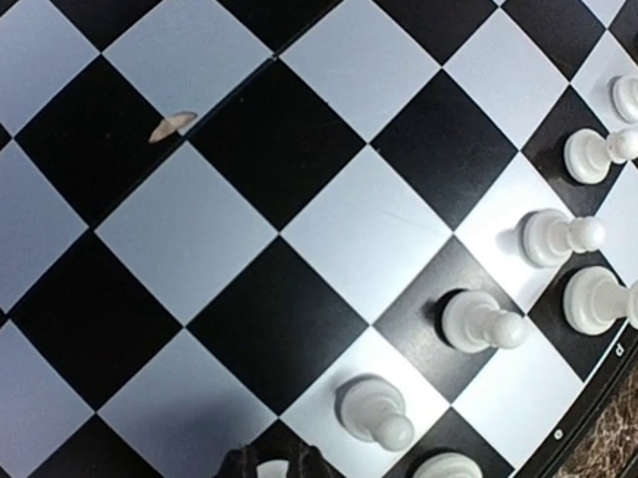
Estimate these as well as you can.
As the crow flies, the surface at <230, 397> to the surface at <443, 281> is 6.0 cm.
Going straight from the surface at <172, 361> to the surface at <269, 255> covers 3.4 cm.
The vector from the surface at <206, 469> to the surface at <203, 34> has a length of 10.9 cm.
The surface at <206, 469> appears at a camera distance of 11.3 cm.
The distance between the lens and the surface at <203, 34> is 11.8 cm.
Relative to the camera, the surface at <230, 397> sits at a depth of 11.5 cm.
From the viewpoint of this photo, the surface at <269, 255> is 11.8 cm away.
